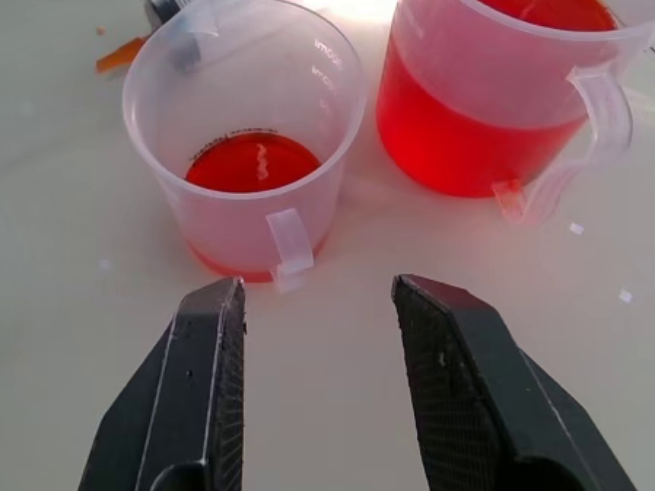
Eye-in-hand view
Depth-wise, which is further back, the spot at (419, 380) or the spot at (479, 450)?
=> the spot at (419, 380)
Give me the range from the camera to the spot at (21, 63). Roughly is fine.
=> 0.28m
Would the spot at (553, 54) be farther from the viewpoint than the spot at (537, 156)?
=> no
